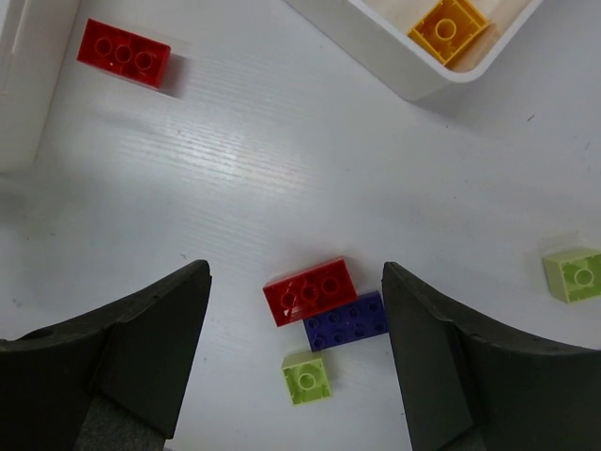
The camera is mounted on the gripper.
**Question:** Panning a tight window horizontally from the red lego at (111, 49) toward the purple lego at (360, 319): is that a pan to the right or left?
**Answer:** right

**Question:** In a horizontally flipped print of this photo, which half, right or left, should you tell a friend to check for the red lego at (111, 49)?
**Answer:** right

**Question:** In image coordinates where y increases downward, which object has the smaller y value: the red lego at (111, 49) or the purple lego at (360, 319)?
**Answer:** the red lego

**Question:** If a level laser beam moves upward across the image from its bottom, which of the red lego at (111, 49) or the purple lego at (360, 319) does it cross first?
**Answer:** the purple lego

